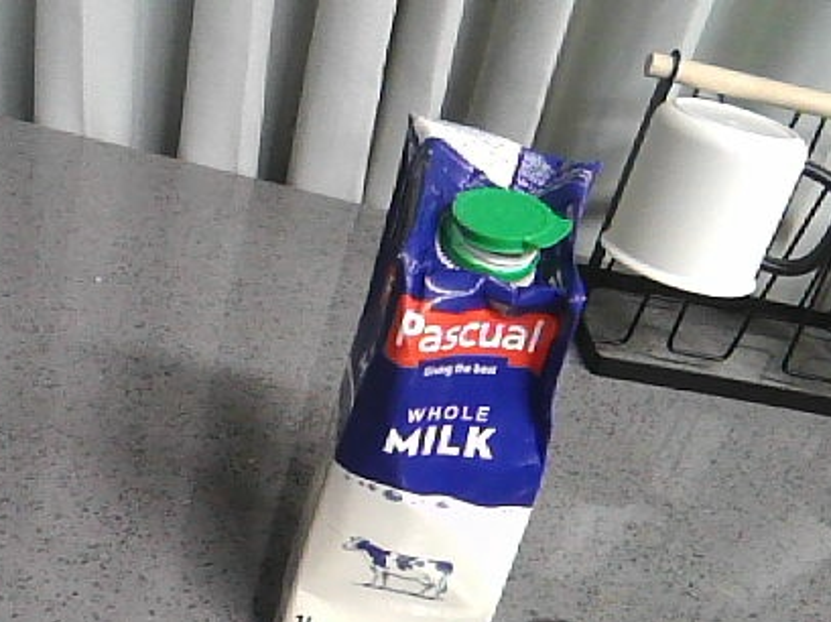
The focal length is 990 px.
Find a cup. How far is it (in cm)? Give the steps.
Pixel: (710, 183)
Edge pixels: (702, 293), (767, 118)
Span in the image = √((767 - 702)² + (293 - 118)²) = 187 px
True span ≈ 10.4 cm
Depth = focal length · true span / span in the image = 990 · 10.4 / 187 = 55.1 cm
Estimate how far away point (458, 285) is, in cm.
28.6
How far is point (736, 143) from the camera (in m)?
0.537
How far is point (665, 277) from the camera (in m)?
0.575
